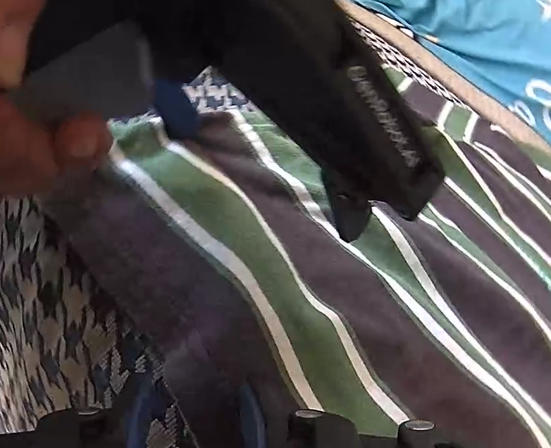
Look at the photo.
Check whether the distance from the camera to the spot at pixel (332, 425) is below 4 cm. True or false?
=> false
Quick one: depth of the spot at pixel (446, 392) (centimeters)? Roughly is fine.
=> roughly 21 cm
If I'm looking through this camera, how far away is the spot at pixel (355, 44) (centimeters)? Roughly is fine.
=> roughly 12 cm
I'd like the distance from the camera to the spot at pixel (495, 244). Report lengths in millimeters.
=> roughly 347 mm
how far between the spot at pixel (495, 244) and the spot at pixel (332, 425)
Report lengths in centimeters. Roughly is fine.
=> roughly 30 cm
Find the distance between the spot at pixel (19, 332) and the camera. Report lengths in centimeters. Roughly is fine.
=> roughly 24 cm
